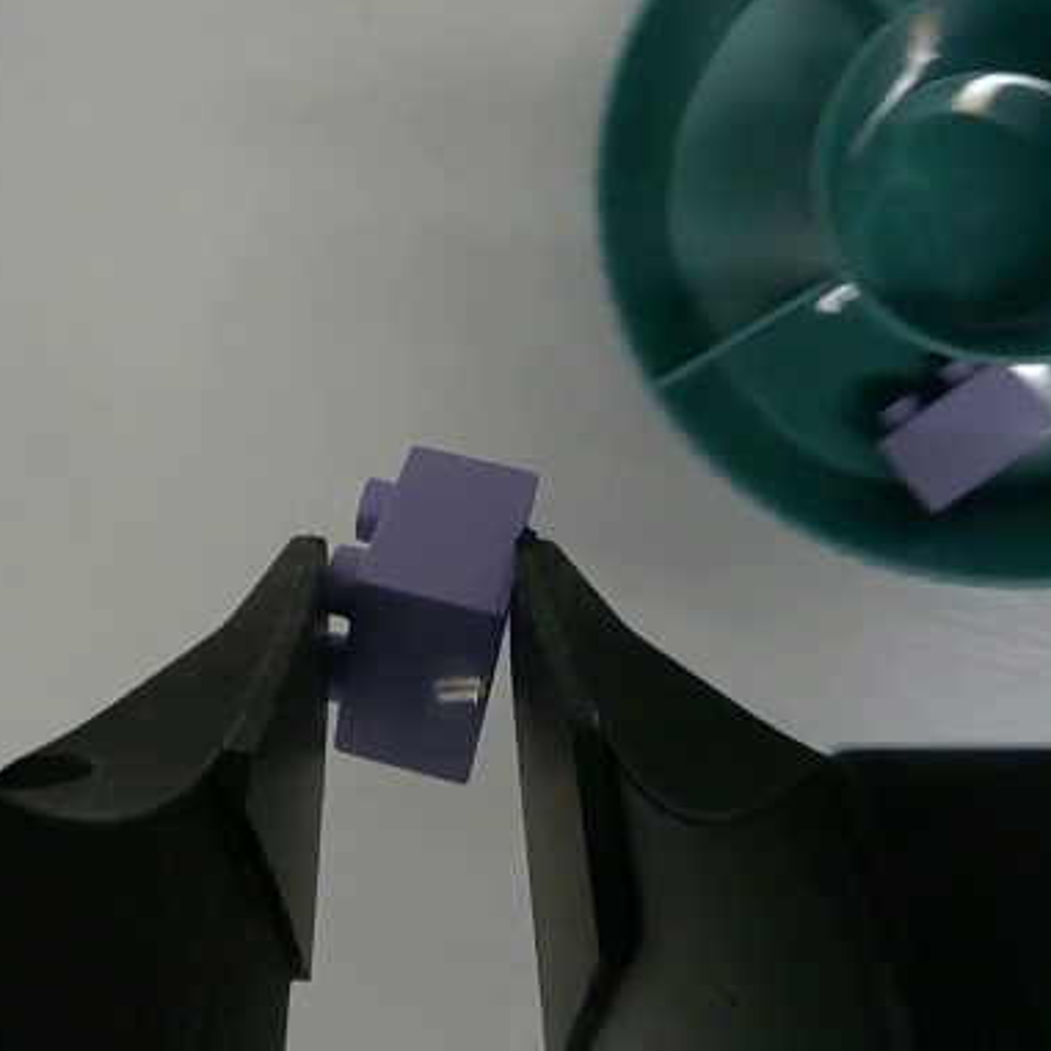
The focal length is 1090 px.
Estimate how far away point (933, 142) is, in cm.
25.4
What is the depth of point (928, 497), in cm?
23.4
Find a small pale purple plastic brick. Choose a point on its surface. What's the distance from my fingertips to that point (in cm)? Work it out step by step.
Where the fingertips would meet: at (421, 560), depth ≈ 14.9 cm
Small pale purple plastic brick: at (431, 583), depth ≈ 13.4 cm
Ahead = object depth - fingertip depth = 13.4 - 14.9 = -1.5 cm
Right of the fingertips ≈ 0.1 cm
Down from the fingertips ≈ 0.1 cm
Total distance = √(ahead² + right² + down²) = √((-1.5)² + 0.1² + 0.1²) = 1.5 cm
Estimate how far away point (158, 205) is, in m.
0.368
